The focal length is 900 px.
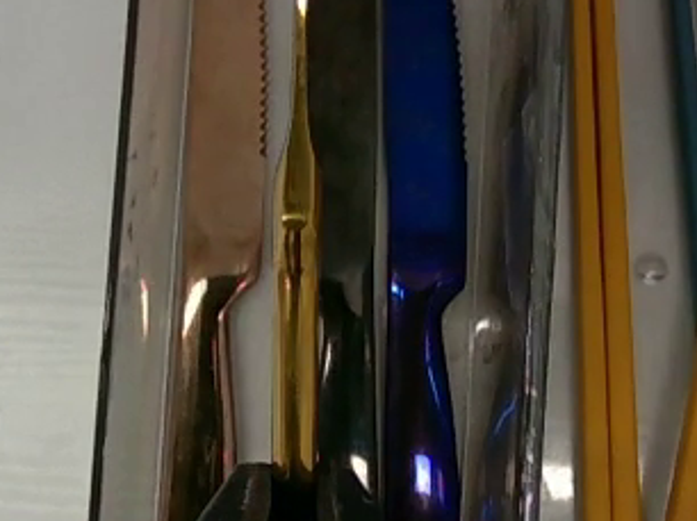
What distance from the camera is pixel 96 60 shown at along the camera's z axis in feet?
0.755

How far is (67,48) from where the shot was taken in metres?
0.230

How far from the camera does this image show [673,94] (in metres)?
0.232

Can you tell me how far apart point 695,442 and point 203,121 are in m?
0.140

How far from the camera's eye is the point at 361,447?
0.663ft

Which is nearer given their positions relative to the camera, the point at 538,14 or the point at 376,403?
the point at 376,403

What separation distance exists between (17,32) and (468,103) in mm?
116

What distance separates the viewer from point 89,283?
0.724ft

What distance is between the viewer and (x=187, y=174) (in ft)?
0.734

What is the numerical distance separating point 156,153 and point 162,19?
35 millimetres

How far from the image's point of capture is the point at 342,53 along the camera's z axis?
0.226 meters

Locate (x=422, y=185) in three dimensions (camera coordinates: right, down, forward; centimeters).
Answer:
(1.8, -1.8, 22.3)

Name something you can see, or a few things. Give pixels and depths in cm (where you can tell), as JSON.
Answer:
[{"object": "gold knife", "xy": [297, 228]}, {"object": "black knife", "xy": [347, 160], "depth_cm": 22.1}, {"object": "blue knife", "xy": [422, 160], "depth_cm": 22.4}, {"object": "copper knife", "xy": [217, 160], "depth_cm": 22.4}, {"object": "silver knife", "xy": [490, 335], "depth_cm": 22.1}]

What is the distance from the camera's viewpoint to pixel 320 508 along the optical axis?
123 mm

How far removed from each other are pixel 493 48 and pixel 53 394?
13.9cm

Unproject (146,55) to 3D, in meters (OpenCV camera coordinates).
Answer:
(-0.051, -0.051, 0.230)
